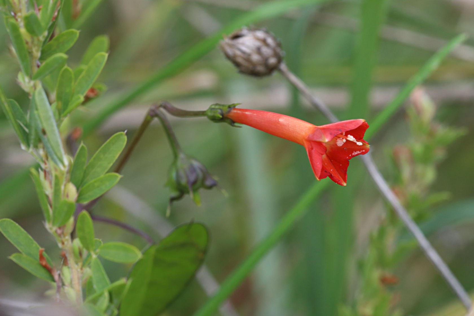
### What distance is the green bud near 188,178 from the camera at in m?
Roughly 0.121 m

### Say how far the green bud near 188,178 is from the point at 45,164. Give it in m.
Roughly 0.034 m

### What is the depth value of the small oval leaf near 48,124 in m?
Roughly 0.093 m

